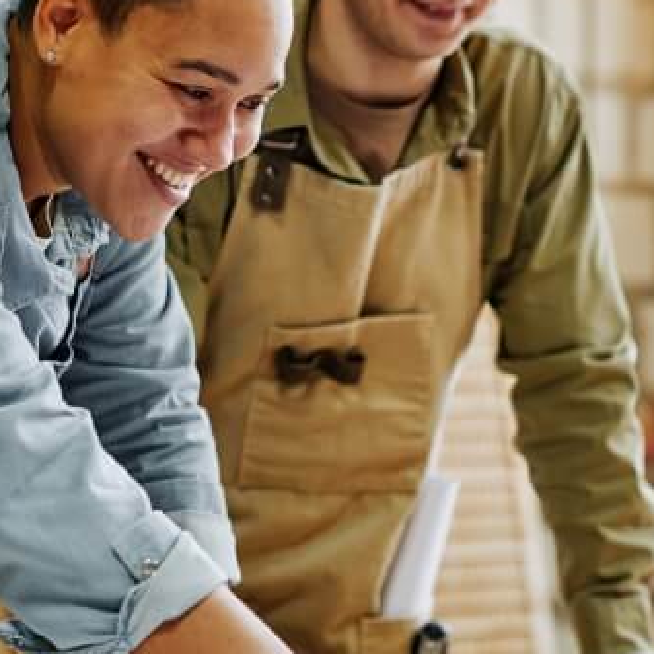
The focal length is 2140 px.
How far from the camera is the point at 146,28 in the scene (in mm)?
1290

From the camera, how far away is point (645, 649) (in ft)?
6.87

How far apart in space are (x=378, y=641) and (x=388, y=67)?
21.4 inches

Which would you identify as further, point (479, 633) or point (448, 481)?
point (479, 633)

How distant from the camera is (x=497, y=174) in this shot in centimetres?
208

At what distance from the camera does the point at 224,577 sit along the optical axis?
125 cm

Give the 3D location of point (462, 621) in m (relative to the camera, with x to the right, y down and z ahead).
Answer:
(0.22, 0.48, 3.47)

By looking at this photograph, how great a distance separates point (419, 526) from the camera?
2068 millimetres

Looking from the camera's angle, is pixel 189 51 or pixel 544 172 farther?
pixel 544 172

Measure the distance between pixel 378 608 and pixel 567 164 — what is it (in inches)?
18.7

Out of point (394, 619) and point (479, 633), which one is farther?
point (479, 633)

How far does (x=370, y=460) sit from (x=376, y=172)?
274 millimetres

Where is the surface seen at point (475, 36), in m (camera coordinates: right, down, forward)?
(0.15, -0.29, 2.13)

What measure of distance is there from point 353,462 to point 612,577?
0.29m

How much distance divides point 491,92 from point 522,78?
40 mm

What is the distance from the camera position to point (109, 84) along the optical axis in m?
1.31

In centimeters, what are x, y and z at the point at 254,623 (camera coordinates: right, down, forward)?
(-4, 17, 125)

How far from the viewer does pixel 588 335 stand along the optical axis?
2.12m

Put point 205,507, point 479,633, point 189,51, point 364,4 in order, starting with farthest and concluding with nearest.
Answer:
point 479,633
point 364,4
point 205,507
point 189,51

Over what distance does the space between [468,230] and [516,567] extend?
5.24 ft

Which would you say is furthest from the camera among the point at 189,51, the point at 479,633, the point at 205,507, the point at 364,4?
the point at 479,633

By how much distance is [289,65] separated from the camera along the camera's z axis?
1.99 meters

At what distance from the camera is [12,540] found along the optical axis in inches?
48.0
